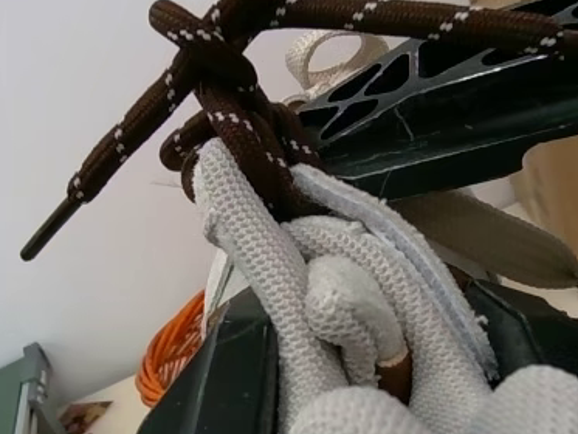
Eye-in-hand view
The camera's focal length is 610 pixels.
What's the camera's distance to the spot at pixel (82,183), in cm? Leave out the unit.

10.7

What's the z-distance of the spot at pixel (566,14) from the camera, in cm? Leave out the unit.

9.3

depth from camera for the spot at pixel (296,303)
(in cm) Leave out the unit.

7.2

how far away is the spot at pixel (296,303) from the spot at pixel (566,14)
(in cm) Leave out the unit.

6.1

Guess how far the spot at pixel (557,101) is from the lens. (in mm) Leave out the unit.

90

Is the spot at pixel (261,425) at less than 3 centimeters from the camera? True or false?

False

